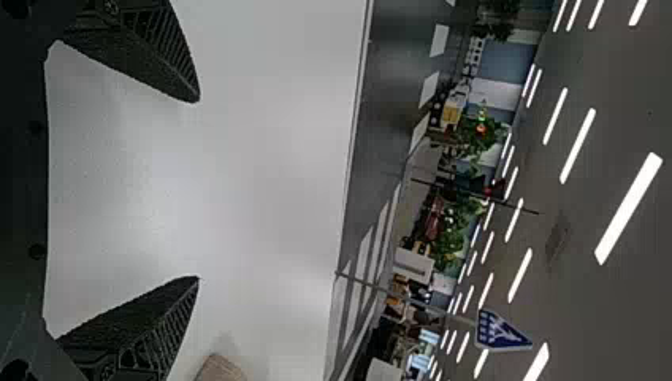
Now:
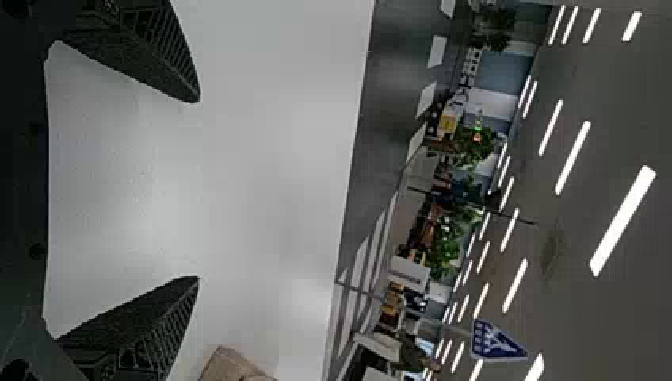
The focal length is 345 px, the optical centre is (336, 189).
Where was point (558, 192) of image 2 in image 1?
[563, 181]
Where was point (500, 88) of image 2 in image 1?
[503, 77]
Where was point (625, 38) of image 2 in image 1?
[631, 23]
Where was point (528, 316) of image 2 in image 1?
[533, 306]
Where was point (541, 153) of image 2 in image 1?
[545, 142]
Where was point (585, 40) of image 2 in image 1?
[590, 26]
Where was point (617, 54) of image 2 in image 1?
[623, 41]
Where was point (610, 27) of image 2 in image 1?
[616, 12]
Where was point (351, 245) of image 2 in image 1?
[354, 236]
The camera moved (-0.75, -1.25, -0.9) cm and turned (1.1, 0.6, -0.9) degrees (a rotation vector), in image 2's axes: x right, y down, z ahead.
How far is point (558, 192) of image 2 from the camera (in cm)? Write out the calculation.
In image 1: (563, 181)
Lens distortion: small
Without the rotation = (563, 181) rotated by (-1.1, -0.6, 0.9) degrees = (558, 191)
Parallax in y = 191 - 192 = -1 px, too small to triangulate
Estimated depth ≈ 553.0 cm
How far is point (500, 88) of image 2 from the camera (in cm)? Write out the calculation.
In image 1: (503, 77)
Lens distortion: small
Without the rotation = (503, 77) rotated by (-1.1, -0.6, 0.9) degrees = (499, 87)
Parallax in x = 499 - 500 = -1 px, too small to triangulate
Estimated depth ≈ 1070.3 cm
